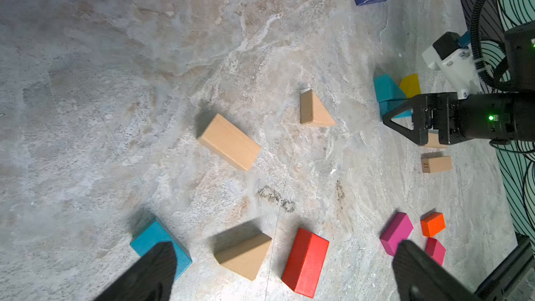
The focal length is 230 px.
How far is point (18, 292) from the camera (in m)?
0.17
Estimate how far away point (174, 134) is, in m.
0.24
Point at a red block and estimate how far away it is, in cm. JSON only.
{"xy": [306, 259], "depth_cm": 25.9}
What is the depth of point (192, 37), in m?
0.26
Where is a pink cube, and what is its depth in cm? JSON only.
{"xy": [397, 232], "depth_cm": 35.1}
